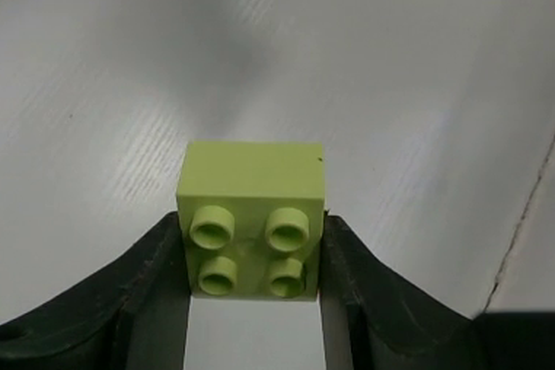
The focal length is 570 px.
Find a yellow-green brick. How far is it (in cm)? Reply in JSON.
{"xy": [251, 198], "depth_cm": 12.0}
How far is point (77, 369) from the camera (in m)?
0.062
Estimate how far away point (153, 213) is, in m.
0.370
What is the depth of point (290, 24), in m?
0.422
